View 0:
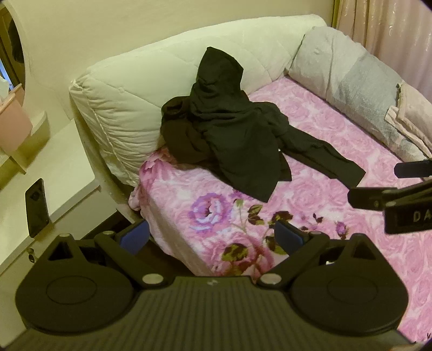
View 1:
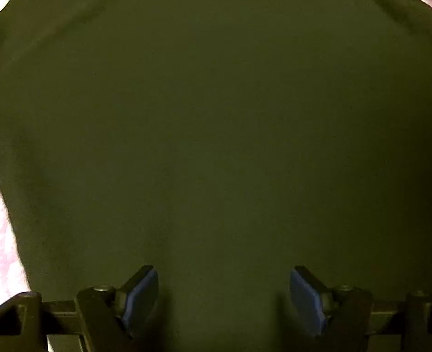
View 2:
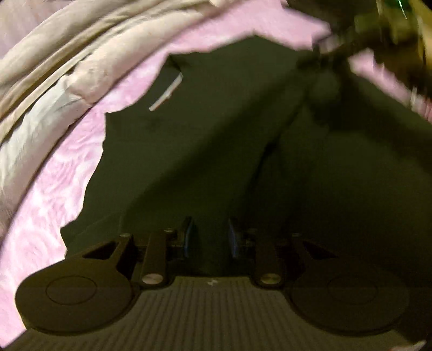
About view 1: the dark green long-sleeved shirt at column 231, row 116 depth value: 24.6 centimeters
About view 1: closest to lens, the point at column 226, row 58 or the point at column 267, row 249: the point at column 267, row 249
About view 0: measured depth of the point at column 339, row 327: 3.6 centimeters
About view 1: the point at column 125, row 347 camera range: 7.1 centimeters
